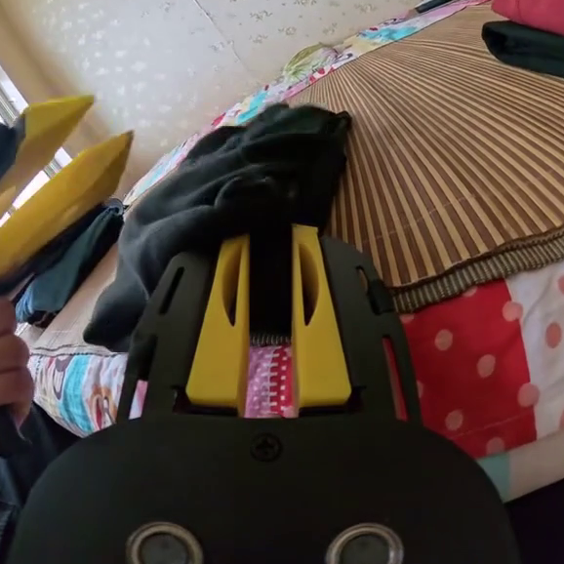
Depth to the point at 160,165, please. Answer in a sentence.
Looking through the camera, the point at 160,165 is about 153.8 centimeters away.
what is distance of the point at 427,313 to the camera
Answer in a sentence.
The camera is separated from the point at 427,313 by 11.0 centimeters.
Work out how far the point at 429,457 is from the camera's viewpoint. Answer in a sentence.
The point at 429,457 lies at roughly 4.8 centimeters from the camera.
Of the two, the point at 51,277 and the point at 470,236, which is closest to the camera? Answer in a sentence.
Measured from the camera, the closer of the point at 51,277 and the point at 470,236 is the point at 470,236.
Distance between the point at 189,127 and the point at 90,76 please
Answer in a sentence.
The 3D distance between the point at 189,127 and the point at 90,76 comes to 91.0 centimeters.
